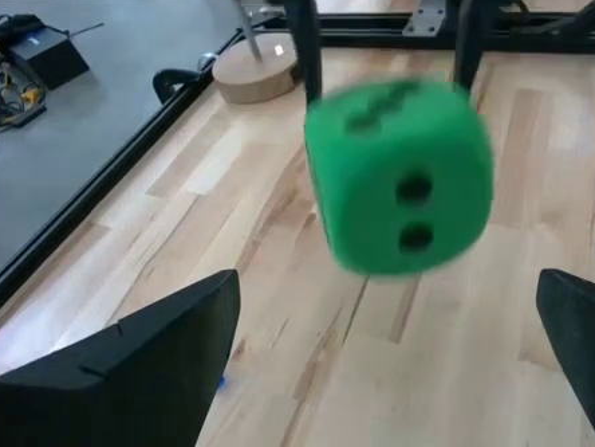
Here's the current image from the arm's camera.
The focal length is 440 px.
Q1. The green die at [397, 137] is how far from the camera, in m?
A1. 0.174 meters

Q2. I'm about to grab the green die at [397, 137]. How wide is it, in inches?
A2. 3.0 inches

